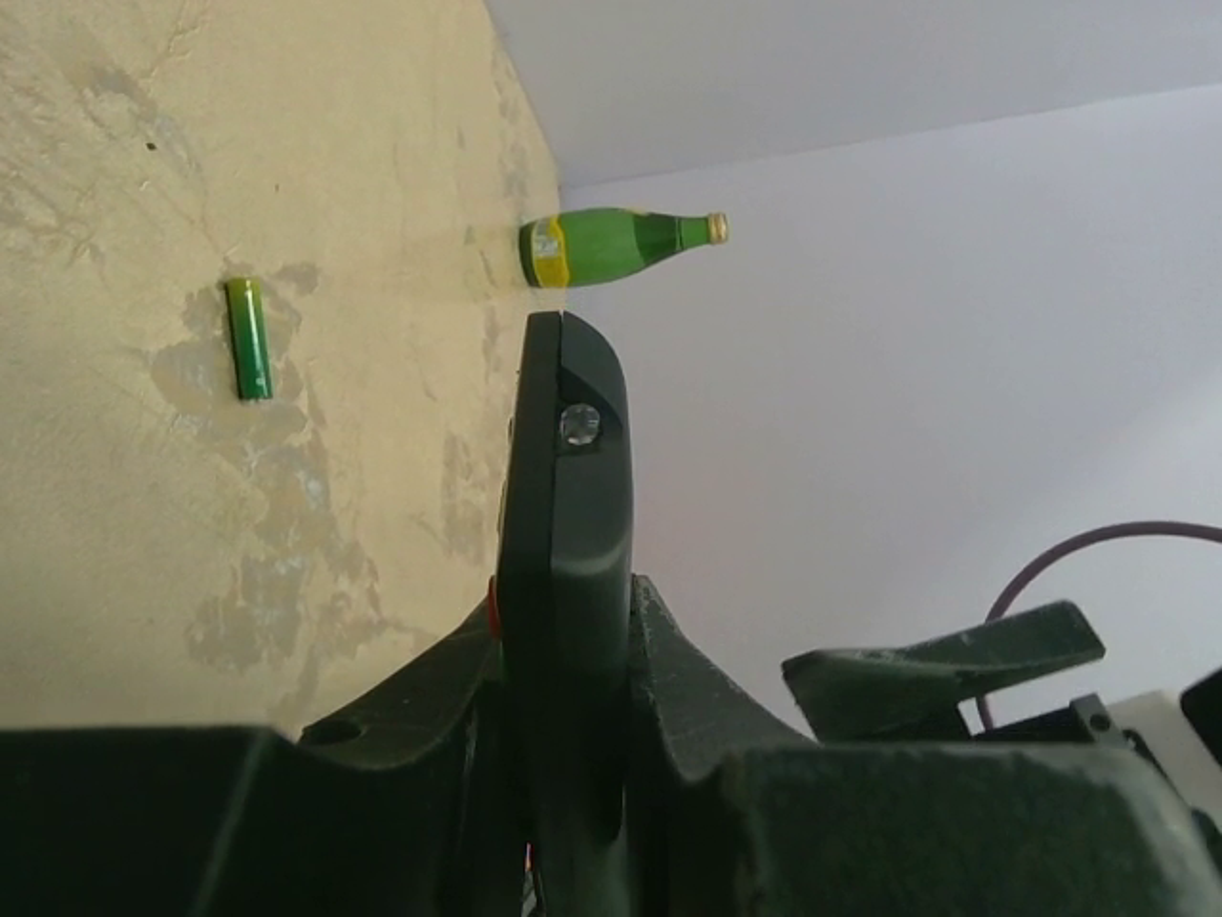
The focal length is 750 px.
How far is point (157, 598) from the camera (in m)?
0.216
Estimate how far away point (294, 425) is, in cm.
29.5
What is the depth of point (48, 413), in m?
0.187
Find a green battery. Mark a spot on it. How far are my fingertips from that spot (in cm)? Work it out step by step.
Where the fingertips would meet: at (581, 587), depth ≈ 14.8 cm
Green battery: at (243, 295), depth ≈ 25.9 cm
Ahead = object depth − fingertip depth = 25.9 − 14.8 = 11.1 cm
Right of the fingertips ≈ -12.5 cm
Down from the fingertips ≈ -8.4 cm
Distance = √(ahead² + right² + down²) = √(11.1² + (-12.5)² + (-8.4)²) = 18.7 cm
